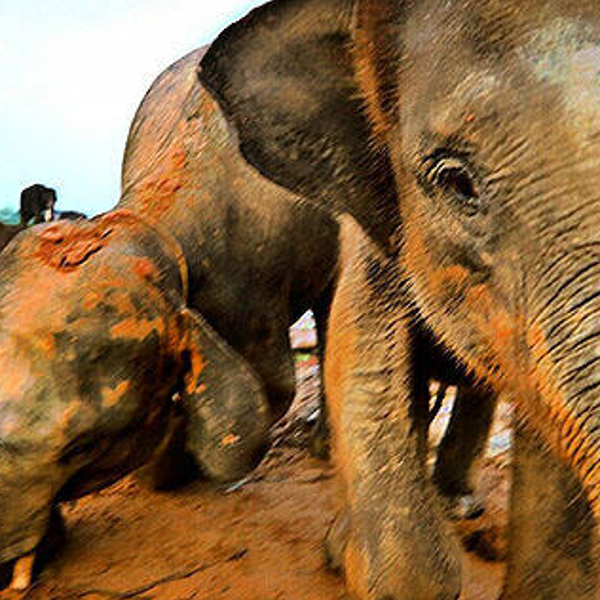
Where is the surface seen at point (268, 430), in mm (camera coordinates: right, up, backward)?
(-133, -561, -3080)

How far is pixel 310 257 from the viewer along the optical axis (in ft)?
12.5

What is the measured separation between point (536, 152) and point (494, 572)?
8.83 feet

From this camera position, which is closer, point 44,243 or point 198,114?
point 44,243

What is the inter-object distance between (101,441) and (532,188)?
1854 millimetres

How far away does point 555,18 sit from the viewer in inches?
64.0

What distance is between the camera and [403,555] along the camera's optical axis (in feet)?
8.99

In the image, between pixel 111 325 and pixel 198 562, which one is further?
pixel 198 562

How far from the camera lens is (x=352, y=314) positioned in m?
2.88

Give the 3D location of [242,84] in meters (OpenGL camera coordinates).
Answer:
(-0.18, 0.68, -2.26)

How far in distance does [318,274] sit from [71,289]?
1612 millimetres

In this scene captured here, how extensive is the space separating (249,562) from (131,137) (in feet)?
8.69

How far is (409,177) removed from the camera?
210cm

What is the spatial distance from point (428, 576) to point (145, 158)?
264cm

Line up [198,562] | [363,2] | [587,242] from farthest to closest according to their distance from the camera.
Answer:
[198,562], [363,2], [587,242]

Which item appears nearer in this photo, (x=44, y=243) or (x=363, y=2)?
(x=363, y=2)

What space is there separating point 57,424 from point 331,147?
136 cm

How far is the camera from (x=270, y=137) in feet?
7.57

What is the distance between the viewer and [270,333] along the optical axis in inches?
150

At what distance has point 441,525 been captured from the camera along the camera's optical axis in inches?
109

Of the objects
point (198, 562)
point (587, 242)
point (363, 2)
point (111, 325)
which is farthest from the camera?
point (198, 562)

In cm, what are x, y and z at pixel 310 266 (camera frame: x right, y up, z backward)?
(6, 18, -387)

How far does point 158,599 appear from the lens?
3.14 metres
